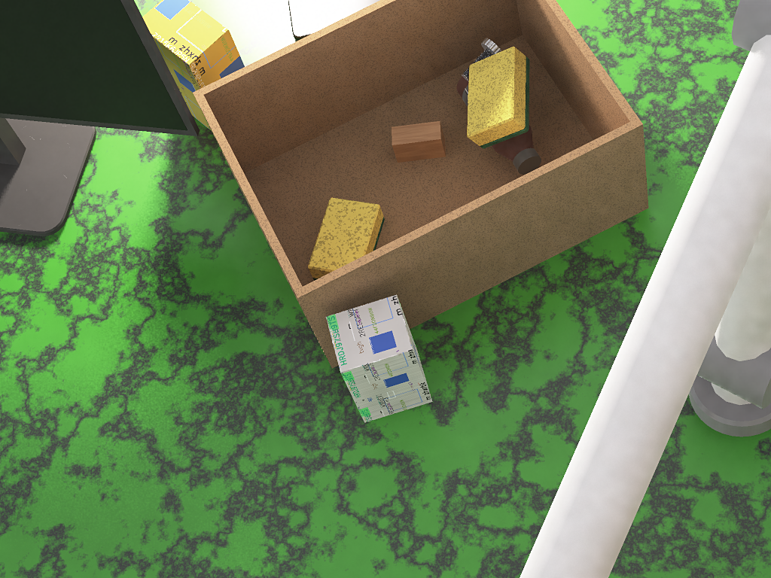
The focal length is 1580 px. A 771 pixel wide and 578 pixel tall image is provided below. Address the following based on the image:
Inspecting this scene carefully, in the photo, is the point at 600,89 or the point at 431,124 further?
the point at 431,124

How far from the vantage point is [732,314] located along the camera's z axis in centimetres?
149.6

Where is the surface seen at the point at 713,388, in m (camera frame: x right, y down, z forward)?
(0.338, 0.103, 1.634)

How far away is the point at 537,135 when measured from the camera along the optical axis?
73.07 inches

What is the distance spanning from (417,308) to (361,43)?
0.317 m

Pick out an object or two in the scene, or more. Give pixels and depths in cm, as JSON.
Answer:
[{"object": "sponge", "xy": [498, 98], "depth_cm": 177.1}]

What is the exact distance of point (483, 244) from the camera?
66.67 inches

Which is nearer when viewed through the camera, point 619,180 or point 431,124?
point 619,180

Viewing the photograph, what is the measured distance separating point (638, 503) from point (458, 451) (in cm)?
49.3

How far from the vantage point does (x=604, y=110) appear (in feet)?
5.646

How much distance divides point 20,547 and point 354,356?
17.26 inches

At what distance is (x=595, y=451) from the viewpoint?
47.31 inches

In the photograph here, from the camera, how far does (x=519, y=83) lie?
1.776m

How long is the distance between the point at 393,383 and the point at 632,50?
532mm

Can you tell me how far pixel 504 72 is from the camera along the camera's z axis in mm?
1782

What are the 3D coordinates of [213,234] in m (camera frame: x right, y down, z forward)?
(-0.204, -0.065, 1.876)

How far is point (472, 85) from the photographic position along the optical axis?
1809 mm

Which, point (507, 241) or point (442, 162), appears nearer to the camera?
point (507, 241)
